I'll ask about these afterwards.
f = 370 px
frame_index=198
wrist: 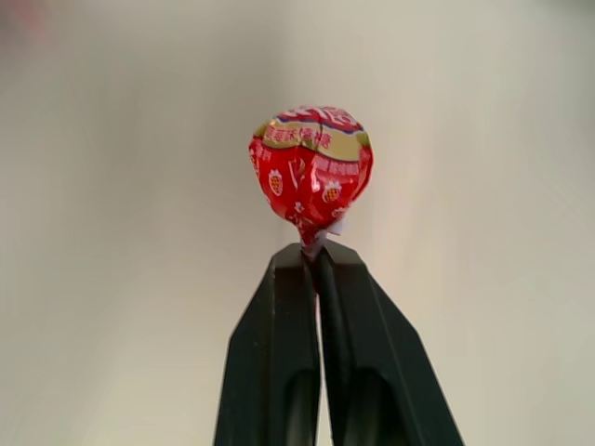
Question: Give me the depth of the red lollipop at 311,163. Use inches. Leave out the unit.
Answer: 3

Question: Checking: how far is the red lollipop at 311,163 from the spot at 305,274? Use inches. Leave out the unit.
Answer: 1

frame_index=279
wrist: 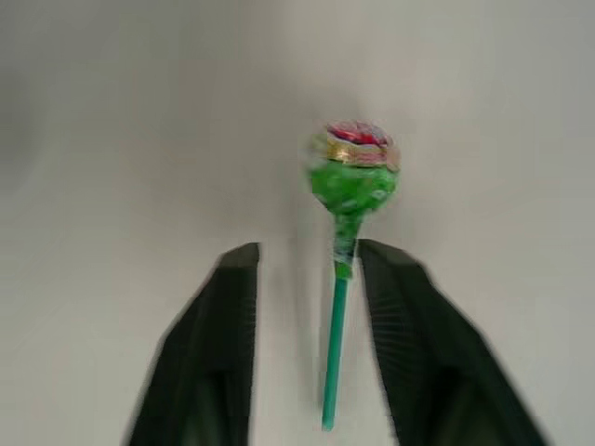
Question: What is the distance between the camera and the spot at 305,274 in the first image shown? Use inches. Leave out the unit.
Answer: 3

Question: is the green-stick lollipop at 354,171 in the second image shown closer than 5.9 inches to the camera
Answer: Yes

